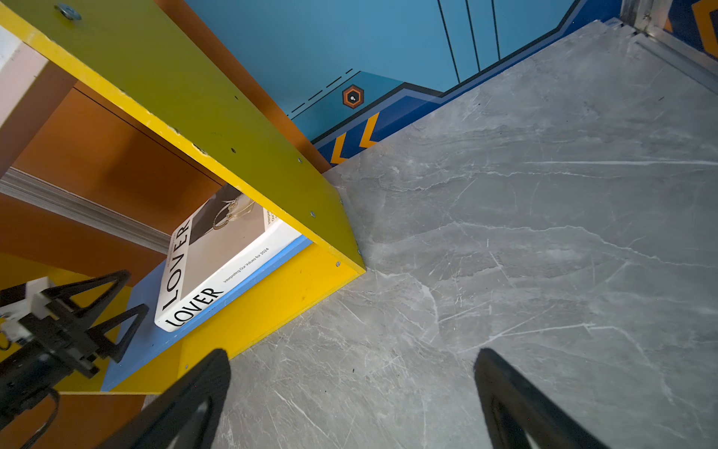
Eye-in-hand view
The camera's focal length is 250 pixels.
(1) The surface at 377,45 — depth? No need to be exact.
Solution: ~43 centimeters
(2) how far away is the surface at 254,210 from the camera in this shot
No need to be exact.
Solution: ~35 centimeters
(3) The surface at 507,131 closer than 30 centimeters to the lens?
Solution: Nope
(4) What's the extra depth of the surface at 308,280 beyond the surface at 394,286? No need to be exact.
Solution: ~9 centimeters
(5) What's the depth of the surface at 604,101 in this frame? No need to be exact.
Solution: ~35 centimeters
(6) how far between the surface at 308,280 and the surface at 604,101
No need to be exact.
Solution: ~52 centimeters
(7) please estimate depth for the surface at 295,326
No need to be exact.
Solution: ~46 centimeters
